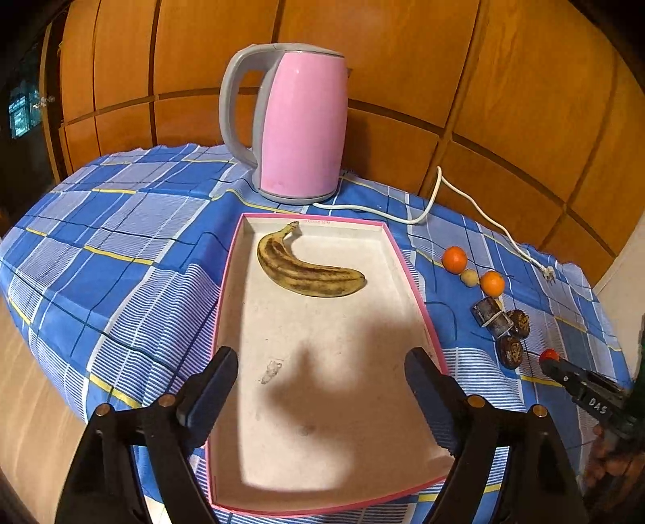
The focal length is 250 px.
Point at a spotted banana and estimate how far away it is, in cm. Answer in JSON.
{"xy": [308, 273], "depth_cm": 23.5}
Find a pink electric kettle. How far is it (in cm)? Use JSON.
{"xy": [296, 121], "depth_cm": 27.3}
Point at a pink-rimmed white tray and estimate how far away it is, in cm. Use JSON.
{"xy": [237, 258], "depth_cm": 25.4}
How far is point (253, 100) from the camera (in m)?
0.422
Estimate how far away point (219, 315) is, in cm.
18.9
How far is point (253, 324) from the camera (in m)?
0.217
